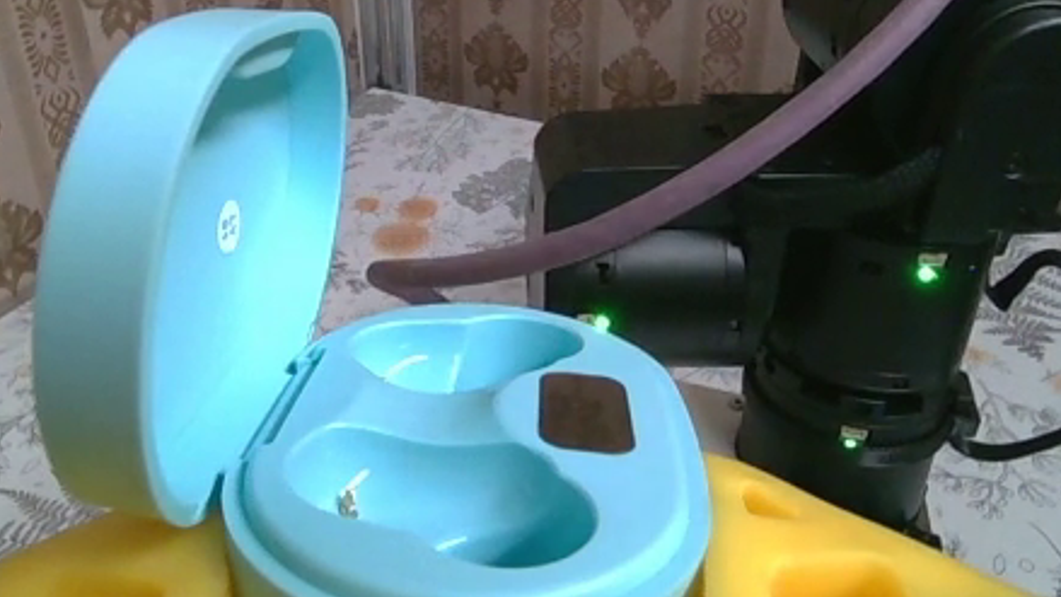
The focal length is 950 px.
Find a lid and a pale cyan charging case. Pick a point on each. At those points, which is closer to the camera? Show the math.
Lid: pixel (129, 351), depth ≈ 5.8 cm
Pale cyan charging case: pixel (462, 499), depth ≈ 7.8 cm
Compare the depths: 5.8 < 7.8
Closer to the camera: lid
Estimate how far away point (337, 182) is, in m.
0.110
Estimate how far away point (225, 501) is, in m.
0.072
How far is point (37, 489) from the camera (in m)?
0.460
